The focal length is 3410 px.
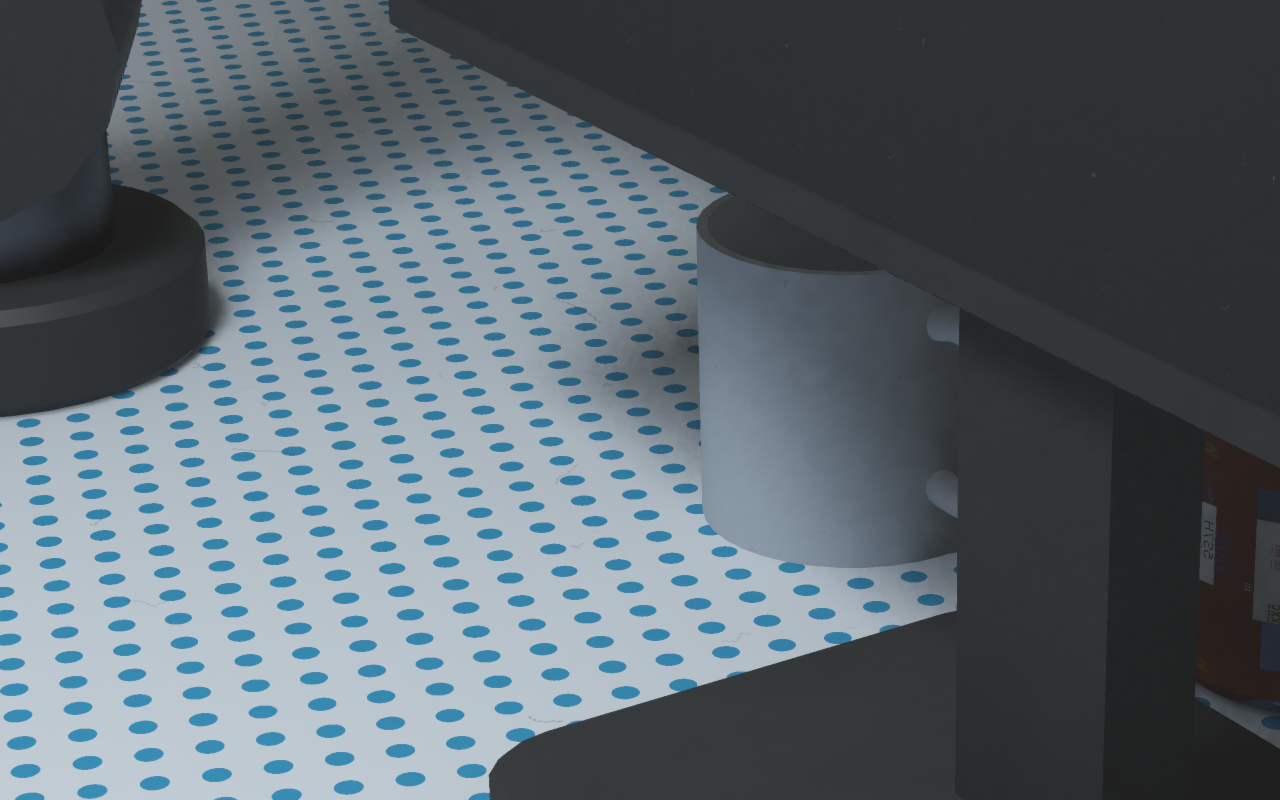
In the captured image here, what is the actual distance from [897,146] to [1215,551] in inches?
6.33

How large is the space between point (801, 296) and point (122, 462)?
0.23m

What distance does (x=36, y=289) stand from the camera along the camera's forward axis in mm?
1063

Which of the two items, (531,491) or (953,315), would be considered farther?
(531,491)

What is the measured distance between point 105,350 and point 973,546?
38.2cm

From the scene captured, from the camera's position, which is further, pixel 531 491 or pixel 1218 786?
pixel 531 491

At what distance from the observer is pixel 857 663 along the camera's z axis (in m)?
0.86

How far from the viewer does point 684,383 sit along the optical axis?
107.0 centimetres

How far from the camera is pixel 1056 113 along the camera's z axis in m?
0.69

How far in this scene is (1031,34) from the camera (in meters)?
0.69

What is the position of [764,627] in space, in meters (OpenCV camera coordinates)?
(0.033, 0.061, 0.908)

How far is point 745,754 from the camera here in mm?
821

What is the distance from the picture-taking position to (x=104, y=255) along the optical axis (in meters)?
1.09

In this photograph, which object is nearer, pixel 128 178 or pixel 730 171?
pixel 730 171

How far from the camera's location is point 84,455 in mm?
1029

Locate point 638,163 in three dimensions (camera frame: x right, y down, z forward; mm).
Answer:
(-1, -88, 1274)

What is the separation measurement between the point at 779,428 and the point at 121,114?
19.61 inches

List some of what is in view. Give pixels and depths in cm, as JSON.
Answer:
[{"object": "mug", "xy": [822, 398], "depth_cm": 92.3}]
